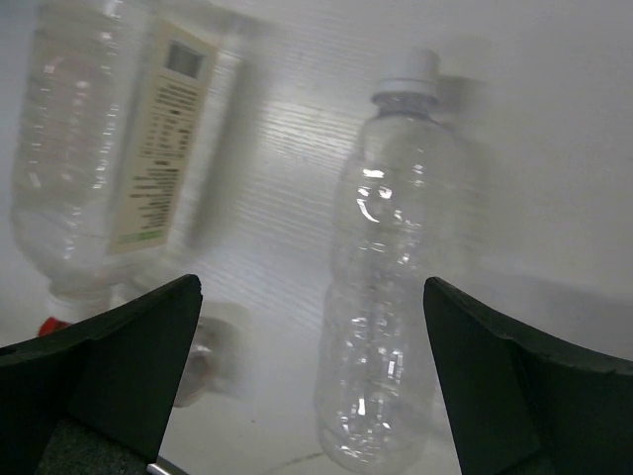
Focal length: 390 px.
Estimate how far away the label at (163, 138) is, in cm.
23.8
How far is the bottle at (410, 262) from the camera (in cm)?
23.6
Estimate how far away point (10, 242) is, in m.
0.360
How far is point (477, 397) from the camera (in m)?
0.096
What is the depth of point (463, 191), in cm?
21.7
